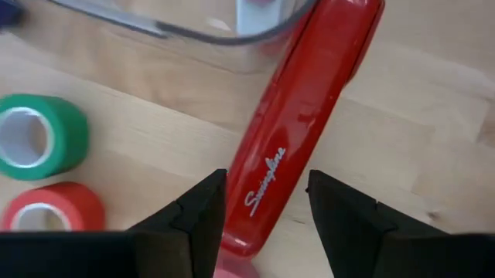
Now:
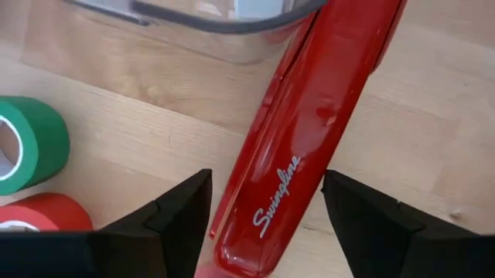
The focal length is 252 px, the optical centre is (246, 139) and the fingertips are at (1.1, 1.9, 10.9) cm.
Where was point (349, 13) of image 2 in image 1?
[329, 29]
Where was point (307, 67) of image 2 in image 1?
[292, 74]
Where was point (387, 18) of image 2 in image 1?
[360, 35]
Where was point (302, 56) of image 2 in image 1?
[290, 66]
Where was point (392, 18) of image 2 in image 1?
[366, 34]
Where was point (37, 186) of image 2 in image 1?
[61, 175]
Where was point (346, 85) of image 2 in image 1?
[324, 89]
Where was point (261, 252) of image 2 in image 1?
[250, 230]
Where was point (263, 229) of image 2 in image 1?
[253, 209]
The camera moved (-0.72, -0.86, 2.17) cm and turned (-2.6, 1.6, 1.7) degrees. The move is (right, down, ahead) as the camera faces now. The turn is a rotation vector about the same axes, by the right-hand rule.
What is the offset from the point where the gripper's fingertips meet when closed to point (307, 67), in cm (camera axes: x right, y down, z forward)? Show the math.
Same point in image 1: (292, 74)
Lens distortion: small
Corrected for the turn = (292, 74) rotated by (2.6, -1.6, -1.7) degrees = (283, 61)
Disparity in x = 283 - 307 = -24 px
Pixels from centre = 283 - 246 = 37 px
Depth = (focal length · move right - pixels from centre · move ahead) / disparity = (252 · (-0.72) - 37 · 2.17) / (-24) = (-181.44 - 80.29) / (-24) = -261.73 / (-24) = 10.9 cm
Right of the camera = (x - centre x) · depth / focal length = (307 - 246) · 10.9 / 252 = 2.6 cm
Down from the camera = (y - centre y) · depth / focal length = (67 - 139) · 10.9 / 252 = -3.1 cm
From the fingertips = (right, down, depth) - fingertips = (2.6, -3.1, 10.9) - (1.1, 1.9, 10.9) = (1.5, -5.0, 0.0) cm
Between the fingers? no
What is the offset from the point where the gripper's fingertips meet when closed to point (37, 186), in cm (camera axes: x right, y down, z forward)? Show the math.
Same point in image 1: (61, 175)
Lens distortion: small
Corrected for the turn = (61, 175) rotated by (2.6, -1.6, -1.7) degrees = (52, 170)
Disparity in y = 170 - 186 = -16 px
Pixels from centre = 170 - 139 = 31 px
Depth = (focal length · move down - pixels from centre · move ahead) / disparity = (252 · (-0.86) - 31 · 2.17) / (-16) = (-216.72 - 67.27) / (-16) = -283.99 / (-16) = 17.7 cm
Right of the camera ≈ -14.8 cm
Down from the camera ≈ 3.4 cm
From the fingertips = (right, down, depth) - fingertips = (-14.8, 3.4, 17.7) - (1.1, 1.9, 10.9) = (-15.9, 1.5, 6.8) cm
Between the fingers? no
